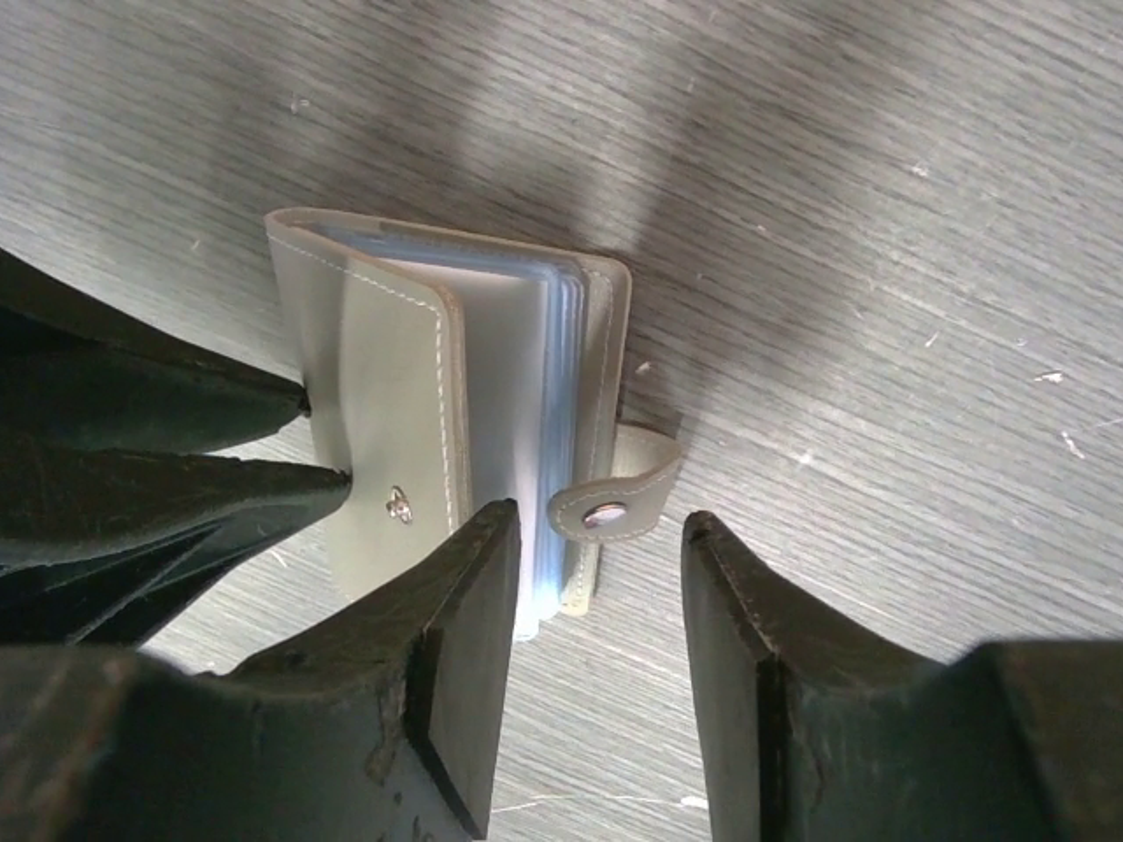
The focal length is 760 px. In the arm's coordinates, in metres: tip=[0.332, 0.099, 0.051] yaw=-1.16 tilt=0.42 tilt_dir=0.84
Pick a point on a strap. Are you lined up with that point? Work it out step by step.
Strap: pixel (602, 509)
Spot straight below the gripper: (605, 497)
Error right in the image ≈ 0.000 m
Error up in the image ≈ -0.002 m
Image right, in the arm's axes = (cos(yaw), sin(yaw)) = (cos(-1.16), sin(-1.16)) = (0.399, -0.917)
Image up, in the arm's axes = (-sin(yaw), cos(yaw)) = (0.917, 0.399)
Move = error right × image right + error up × image up = 0.000 × (0.399, -0.917) + (-0.002) × (0.917, 0.399) = (-0.002, -0.001) m
Target = tip + move = (0.332, 0.099) + (-0.002, -0.001) = (0.330, 0.098) m
Distance to move = √((-0.002)² + (-0.001)²) = 0.002 m
Lined up (within 0.02 m)? 0.002 < 0.02, so yes
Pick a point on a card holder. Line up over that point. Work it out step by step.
Card holder: pixel (458, 328)
Spot straight below the gripper: (605, 497)
Error right in the image ≈ -0.023 m
Error up in the image ≈ 0.040 m
Image right, in the arm's axes = (cos(yaw), sin(yaw)) = (cos(-1.16), sin(-1.16)) = (0.399, -0.917)
Image up, in the arm's axes = (-sin(yaw), cos(yaw)) = (0.917, 0.399)
Move = error right × image right + error up × image up = -0.023 × (0.399, -0.917) + 0.040 × (0.917, 0.399) = (0.028, 0.037) m
Target = tip + move = (0.332, 0.099) + (0.028, 0.037) = (0.360, 0.136) m
Distance to move = √(0.028² + 0.037²) = 0.046 m
Already lined up (within 0.02 m)? 0.046 ≥ 0.02, so no
